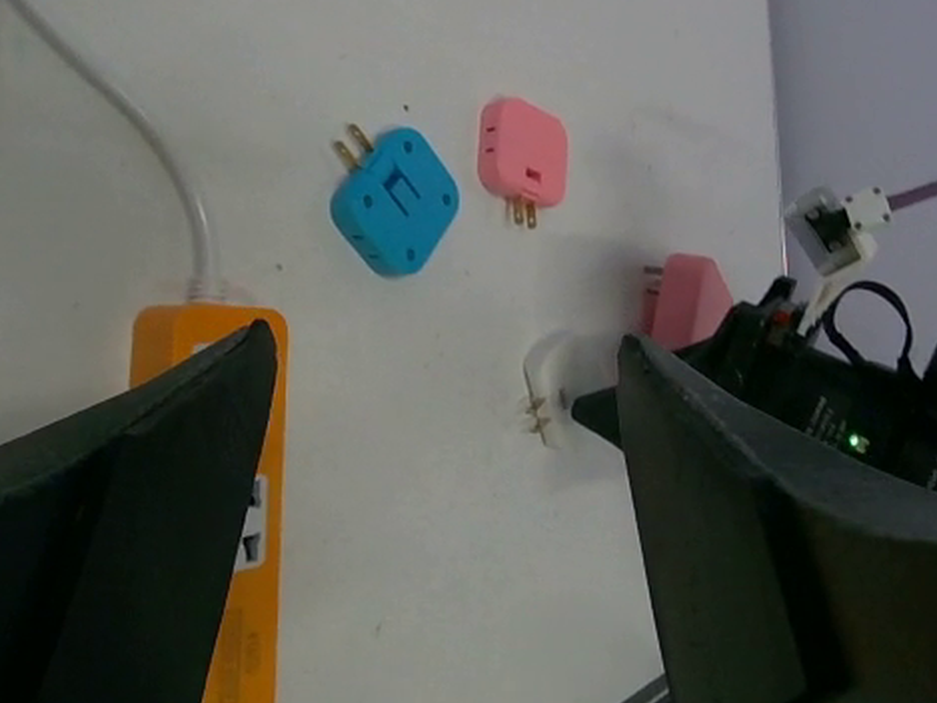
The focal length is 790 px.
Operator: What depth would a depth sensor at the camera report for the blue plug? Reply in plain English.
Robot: From the look of it, the blue plug is 378mm from the camera.
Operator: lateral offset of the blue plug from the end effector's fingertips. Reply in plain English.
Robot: Laterally, the blue plug lies away from the gripper tips by 35mm left.
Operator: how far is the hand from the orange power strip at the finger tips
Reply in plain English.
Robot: The orange power strip is located 211mm from the end effector's fingertips.
